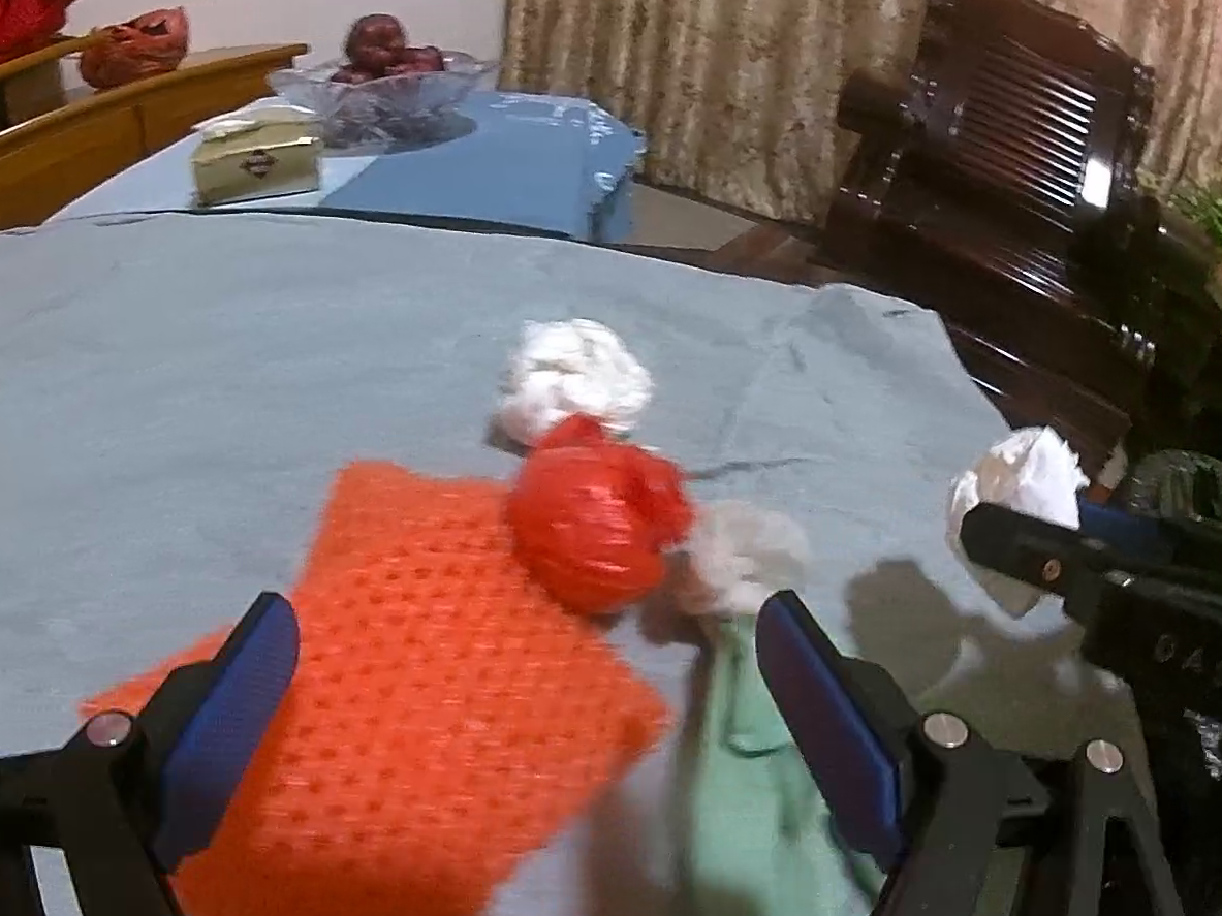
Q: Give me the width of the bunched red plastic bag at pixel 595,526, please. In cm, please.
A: 5.2 cm
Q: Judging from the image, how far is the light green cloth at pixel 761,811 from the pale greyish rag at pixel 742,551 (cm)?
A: 7.9 cm
